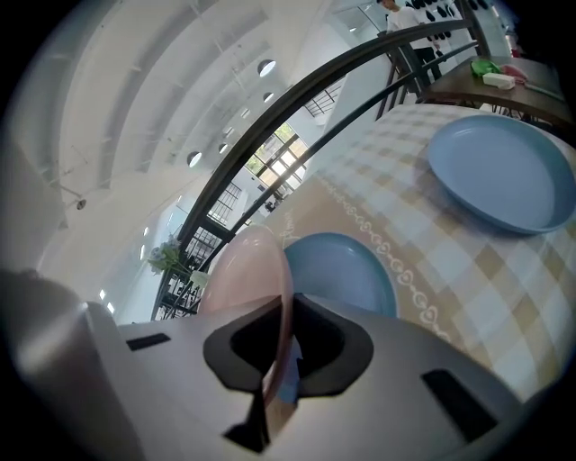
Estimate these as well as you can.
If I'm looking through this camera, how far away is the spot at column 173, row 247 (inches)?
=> Roughly 16.1 in from the viewpoint.
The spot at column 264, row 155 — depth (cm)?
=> 719.6 cm from the camera.
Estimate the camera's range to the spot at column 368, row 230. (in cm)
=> Around 20.4 cm.
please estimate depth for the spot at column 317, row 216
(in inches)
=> The camera is 12.6 in from the spot at column 317, row 216.
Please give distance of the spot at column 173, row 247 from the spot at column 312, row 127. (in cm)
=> Roughly 836.8 cm.
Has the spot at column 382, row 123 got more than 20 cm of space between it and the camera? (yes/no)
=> Yes
